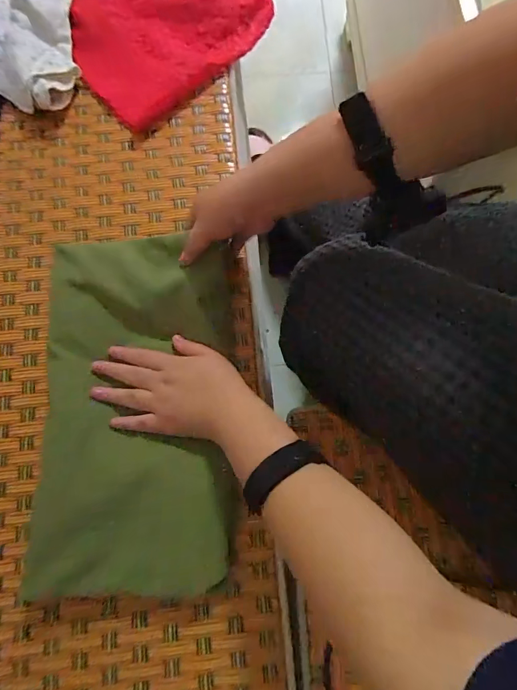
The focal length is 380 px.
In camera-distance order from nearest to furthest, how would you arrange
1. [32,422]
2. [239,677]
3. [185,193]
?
[239,677], [32,422], [185,193]

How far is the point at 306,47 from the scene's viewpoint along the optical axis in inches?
43.82

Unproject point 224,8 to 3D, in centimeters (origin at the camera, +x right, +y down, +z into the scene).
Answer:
(-4.7, -46.3, 52.7)

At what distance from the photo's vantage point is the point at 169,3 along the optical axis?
51.9cm

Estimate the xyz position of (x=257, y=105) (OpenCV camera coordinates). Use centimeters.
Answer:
(-0.4, -72.2, 115.1)

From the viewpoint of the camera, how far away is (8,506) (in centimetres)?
40.4

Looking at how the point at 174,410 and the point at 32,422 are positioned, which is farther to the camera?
the point at 32,422

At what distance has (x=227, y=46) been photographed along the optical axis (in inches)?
20.61

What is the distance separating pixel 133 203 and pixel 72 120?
0.510 feet

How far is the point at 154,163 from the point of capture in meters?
0.493

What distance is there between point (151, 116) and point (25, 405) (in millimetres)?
399

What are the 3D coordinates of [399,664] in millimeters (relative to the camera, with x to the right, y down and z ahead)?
(84, 191, 229)

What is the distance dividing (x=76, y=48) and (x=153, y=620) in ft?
2.308

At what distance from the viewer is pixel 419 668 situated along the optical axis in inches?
8.78

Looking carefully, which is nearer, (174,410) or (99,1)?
(174,410)

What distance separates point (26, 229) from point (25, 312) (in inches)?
4.32

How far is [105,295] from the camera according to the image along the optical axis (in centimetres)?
42.1

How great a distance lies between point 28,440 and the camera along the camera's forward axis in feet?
1.379

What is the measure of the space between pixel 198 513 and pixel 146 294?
0.234m

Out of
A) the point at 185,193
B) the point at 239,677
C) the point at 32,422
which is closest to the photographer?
the point at 239,677

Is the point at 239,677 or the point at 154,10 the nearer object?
the point at 239,677

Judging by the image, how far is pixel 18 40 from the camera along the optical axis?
1.607 ft

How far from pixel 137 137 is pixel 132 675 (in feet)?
2.004
